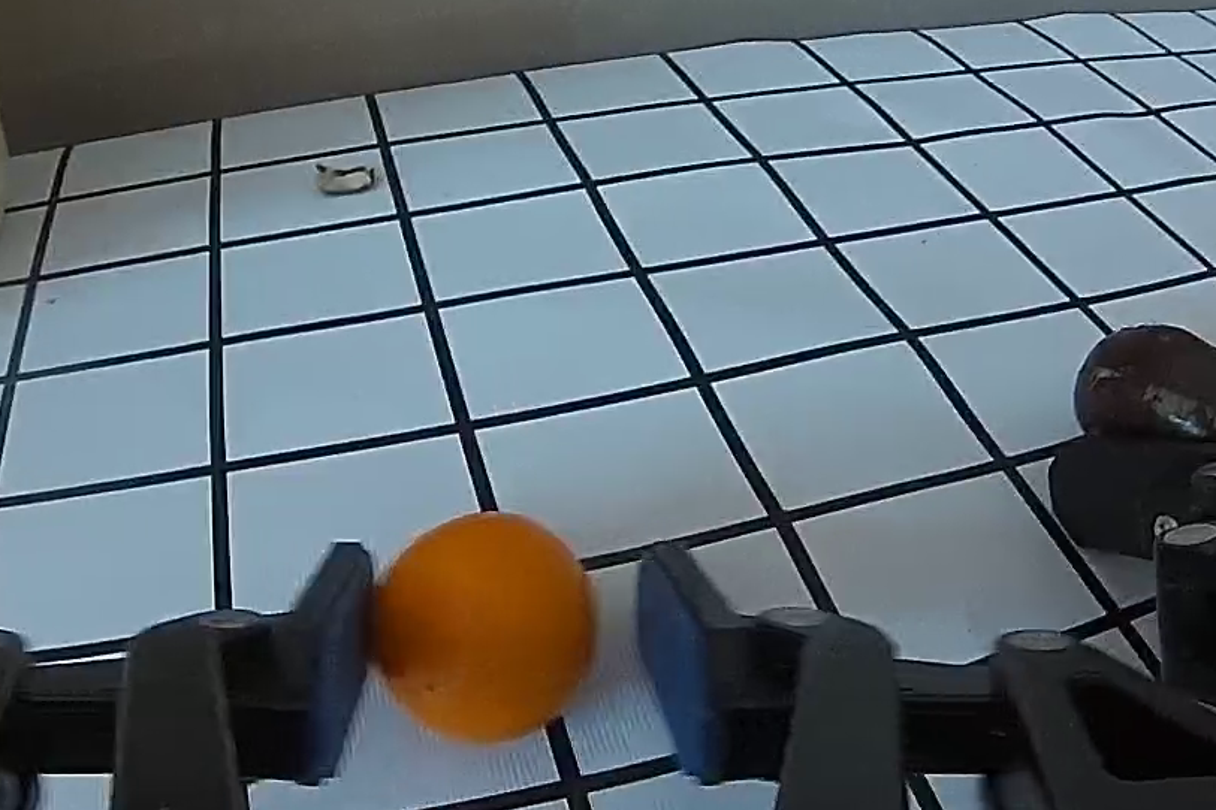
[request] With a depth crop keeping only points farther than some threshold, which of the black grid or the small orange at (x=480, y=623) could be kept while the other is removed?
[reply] the black grid
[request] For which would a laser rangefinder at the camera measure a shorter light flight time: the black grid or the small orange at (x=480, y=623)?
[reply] the small orange
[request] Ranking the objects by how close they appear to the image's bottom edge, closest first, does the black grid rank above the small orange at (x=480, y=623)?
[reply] no
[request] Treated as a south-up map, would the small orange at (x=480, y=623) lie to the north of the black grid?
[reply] yes
